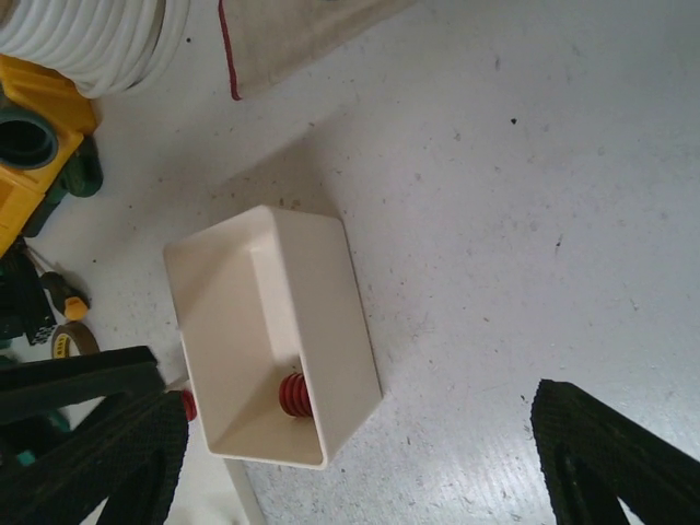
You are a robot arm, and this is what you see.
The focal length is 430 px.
In which lateral direction, left or right, does the white bin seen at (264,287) sit relative to the gripper?
Answer:
left
In which lateral direction, left or right, does the red spring seen at (295,401) sit relative to the gripper?
Answer:
left
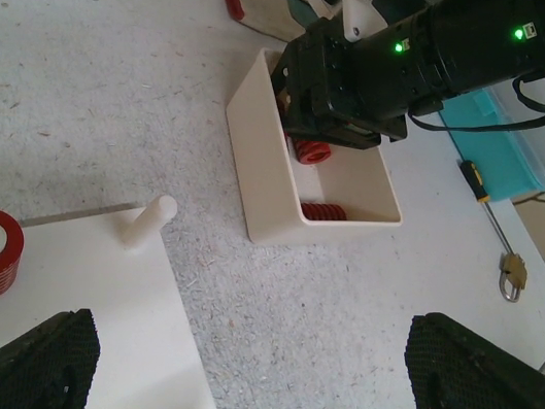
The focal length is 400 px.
In which lateral direction, left or right, does the spring seen at (314,210) sit relative to the gripper?
Answer:
right
